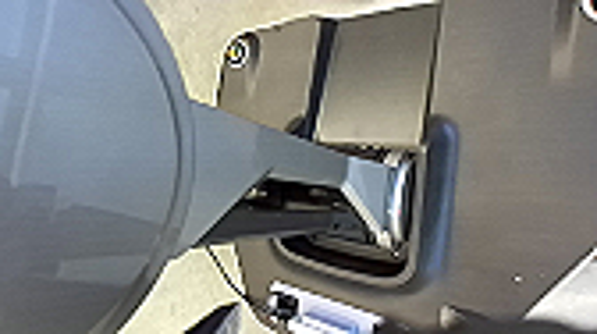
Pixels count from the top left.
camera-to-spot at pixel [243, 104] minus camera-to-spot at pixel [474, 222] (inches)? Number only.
9.3
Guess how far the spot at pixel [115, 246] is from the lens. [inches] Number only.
4.2
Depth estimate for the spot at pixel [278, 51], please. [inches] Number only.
23.2
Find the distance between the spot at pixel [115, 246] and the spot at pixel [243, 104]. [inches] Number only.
20.8
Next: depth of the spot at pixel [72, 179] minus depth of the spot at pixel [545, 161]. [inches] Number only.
-10.2
